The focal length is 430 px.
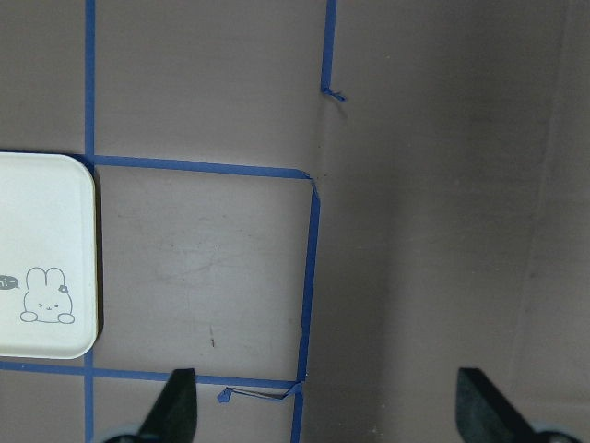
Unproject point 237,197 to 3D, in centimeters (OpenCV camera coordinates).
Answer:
(-6.4, -2.8, 45.5)

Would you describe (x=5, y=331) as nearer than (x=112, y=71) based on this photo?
No

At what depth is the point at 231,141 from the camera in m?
0.446

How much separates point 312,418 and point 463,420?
0.393m

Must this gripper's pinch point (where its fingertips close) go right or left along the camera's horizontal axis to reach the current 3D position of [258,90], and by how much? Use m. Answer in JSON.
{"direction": "left", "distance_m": 0.052}

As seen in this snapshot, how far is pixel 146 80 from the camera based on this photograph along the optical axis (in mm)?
436

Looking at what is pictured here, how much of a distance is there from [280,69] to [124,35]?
160 mm

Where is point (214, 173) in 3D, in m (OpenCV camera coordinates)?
(-0.087, -0.052, 0.451)

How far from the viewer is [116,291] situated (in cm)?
47.0

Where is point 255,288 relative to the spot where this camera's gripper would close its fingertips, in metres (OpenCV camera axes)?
(-0.058, 0.014, 0.310)

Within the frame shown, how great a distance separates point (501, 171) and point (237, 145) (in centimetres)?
28.0

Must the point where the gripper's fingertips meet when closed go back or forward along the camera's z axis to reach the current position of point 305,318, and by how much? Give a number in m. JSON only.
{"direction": "forward", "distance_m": 0.316}

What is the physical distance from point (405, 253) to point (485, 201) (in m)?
0.101

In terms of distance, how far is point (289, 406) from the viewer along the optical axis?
49.3 cm

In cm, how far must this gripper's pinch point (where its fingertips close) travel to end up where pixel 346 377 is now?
35.1

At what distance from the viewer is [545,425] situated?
49.8 cm

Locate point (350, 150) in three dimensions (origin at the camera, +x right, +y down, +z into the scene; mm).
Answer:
(56, -76, 448)

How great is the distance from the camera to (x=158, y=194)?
454 millimetres

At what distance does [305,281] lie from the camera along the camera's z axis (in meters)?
0.470

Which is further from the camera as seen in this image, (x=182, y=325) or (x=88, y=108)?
(x=182, y=325)

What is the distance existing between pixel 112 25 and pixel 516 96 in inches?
16.44

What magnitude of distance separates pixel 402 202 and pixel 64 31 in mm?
387

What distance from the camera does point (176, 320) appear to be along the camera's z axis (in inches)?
18.73

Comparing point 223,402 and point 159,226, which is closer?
point 159,226

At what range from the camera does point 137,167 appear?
45.0 cm
